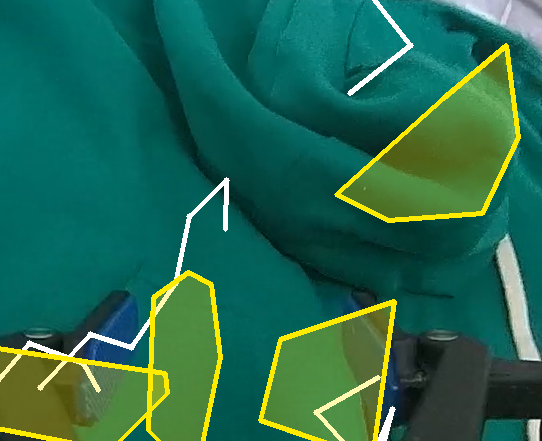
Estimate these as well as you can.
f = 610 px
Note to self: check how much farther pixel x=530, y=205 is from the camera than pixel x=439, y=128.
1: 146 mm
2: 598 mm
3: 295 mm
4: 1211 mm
1
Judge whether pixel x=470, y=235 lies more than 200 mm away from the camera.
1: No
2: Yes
2
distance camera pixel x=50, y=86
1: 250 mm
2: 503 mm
1
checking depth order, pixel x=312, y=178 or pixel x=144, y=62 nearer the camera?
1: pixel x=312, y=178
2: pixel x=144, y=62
1
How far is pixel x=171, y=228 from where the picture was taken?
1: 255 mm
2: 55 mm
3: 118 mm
1
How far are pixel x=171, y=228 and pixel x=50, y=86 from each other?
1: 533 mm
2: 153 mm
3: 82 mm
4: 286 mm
3
